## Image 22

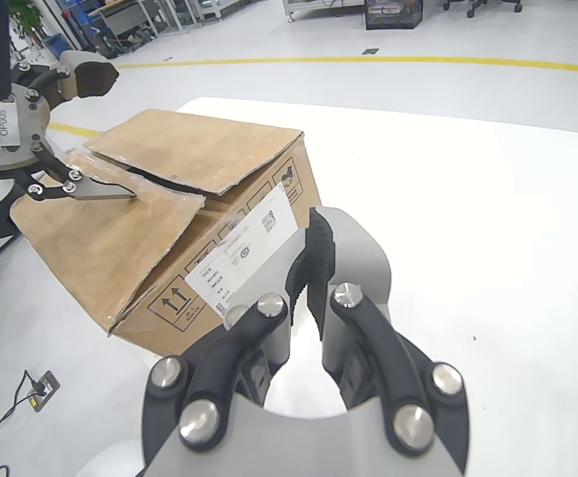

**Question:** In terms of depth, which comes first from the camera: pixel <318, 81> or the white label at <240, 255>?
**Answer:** The white label at <240, 255>.

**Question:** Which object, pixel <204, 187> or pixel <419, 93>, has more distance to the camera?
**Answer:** Pixel <419, 93>.

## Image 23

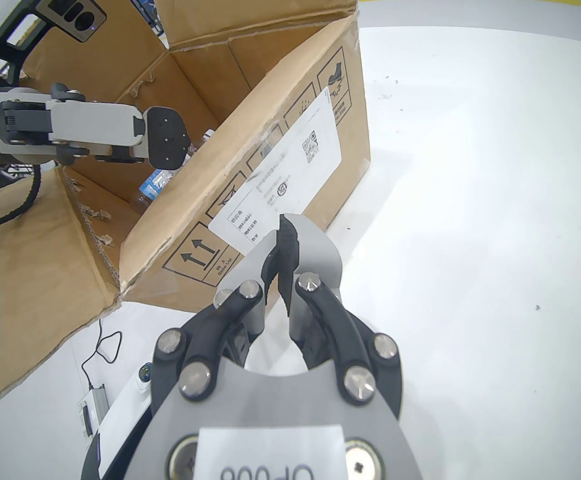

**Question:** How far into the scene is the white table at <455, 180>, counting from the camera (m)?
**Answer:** 0.22 meters.

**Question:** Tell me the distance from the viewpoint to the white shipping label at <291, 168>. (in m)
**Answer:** 0.17 meters.

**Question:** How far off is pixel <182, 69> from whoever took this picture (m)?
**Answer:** 0.31 meters.

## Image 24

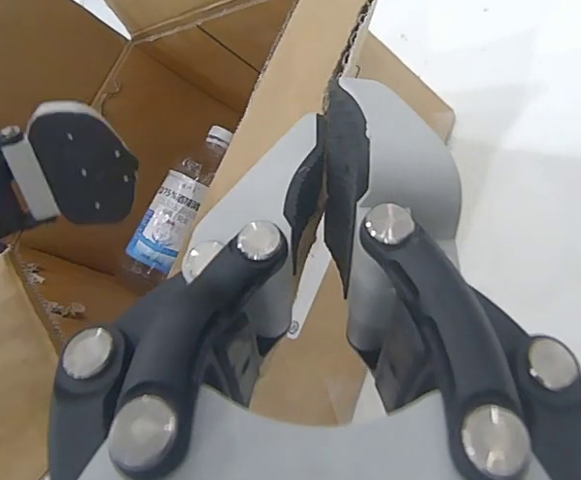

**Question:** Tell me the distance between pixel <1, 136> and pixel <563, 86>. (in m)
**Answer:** 0.31 meters.

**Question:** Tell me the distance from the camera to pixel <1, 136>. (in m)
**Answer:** 0.21 meters.

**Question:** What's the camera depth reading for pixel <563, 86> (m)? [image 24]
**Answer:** 0.27 meters.

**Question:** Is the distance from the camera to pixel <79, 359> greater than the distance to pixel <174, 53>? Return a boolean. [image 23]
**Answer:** True

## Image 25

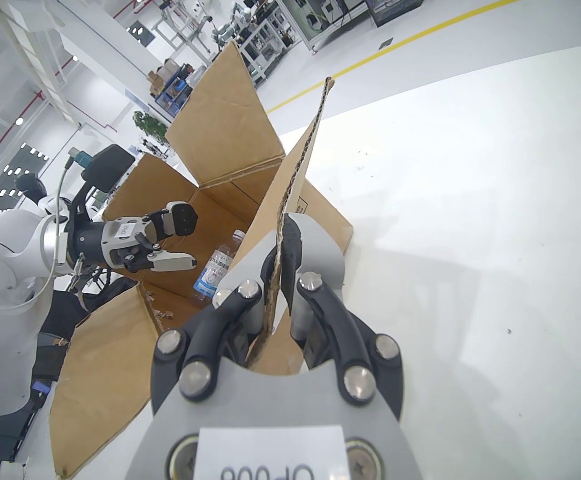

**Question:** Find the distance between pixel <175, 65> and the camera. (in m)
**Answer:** 5.27 meters.

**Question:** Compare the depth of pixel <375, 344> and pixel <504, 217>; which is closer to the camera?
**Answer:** Pixel <375, 344>.

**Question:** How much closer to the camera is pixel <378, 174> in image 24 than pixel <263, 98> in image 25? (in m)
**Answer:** 3.80 meters.

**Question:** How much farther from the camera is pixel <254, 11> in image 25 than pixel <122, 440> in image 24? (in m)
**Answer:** 4.33 meters.

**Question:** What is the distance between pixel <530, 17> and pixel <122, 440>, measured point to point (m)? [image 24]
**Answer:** 0.36 meters.

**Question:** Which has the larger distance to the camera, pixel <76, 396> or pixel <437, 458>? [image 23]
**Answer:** Pixel <76, 396>.

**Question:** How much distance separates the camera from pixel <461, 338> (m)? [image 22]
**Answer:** 0.28 meters.

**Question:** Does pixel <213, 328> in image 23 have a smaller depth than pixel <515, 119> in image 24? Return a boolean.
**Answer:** True

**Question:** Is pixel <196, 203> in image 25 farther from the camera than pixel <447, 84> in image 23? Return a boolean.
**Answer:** True

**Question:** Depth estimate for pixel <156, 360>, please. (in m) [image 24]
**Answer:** 0.07 meters.

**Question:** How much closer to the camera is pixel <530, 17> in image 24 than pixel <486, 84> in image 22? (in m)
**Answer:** 1.25 meters.

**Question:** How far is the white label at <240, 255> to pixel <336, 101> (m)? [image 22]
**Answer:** 1.88 meters.

